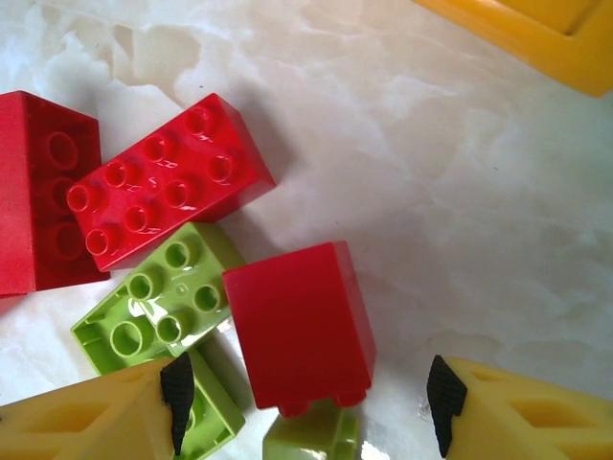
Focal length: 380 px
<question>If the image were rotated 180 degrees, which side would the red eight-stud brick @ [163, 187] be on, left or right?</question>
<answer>right</answer>
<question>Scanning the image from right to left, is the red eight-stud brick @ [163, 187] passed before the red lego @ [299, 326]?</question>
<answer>no</answer>
